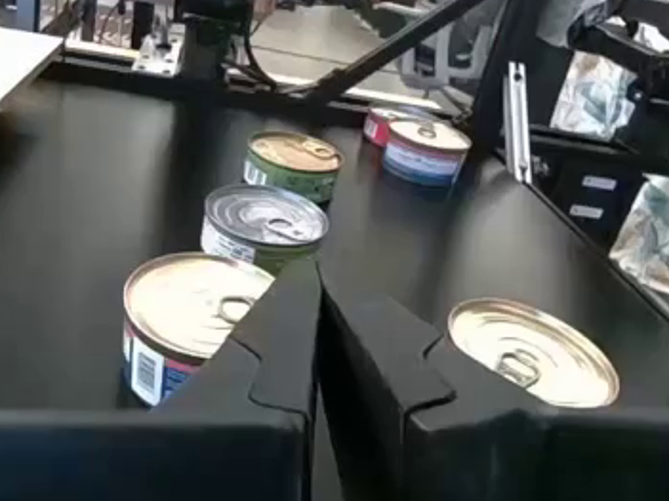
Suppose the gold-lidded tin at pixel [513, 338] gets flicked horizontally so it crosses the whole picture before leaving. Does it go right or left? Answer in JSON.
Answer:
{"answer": "left"}
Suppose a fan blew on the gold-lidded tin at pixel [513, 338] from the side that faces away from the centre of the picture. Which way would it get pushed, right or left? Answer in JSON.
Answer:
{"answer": "left"}
